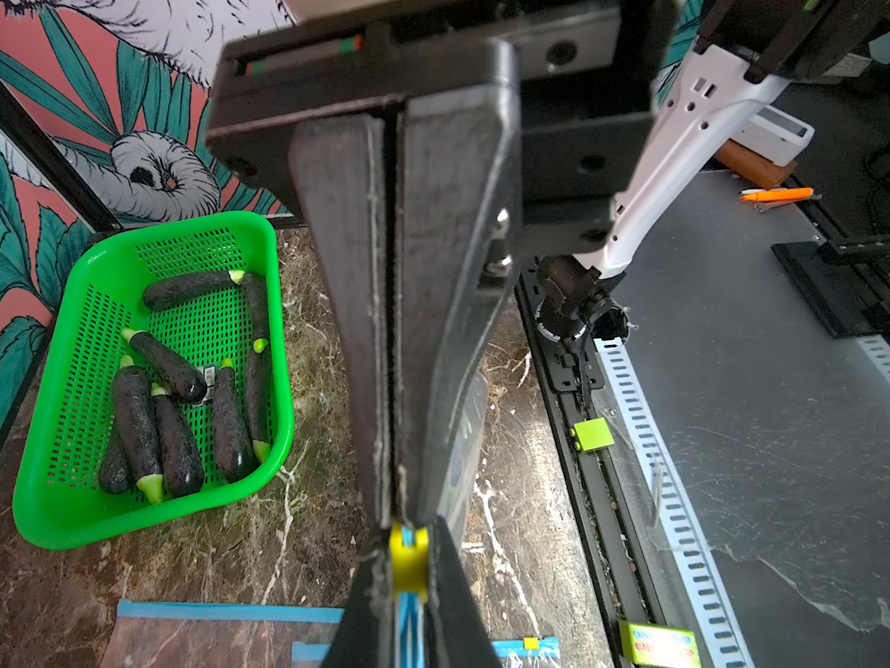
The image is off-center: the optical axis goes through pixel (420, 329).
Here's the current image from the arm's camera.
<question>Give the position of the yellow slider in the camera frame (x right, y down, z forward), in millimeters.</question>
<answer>-1, 49, 79</answer>
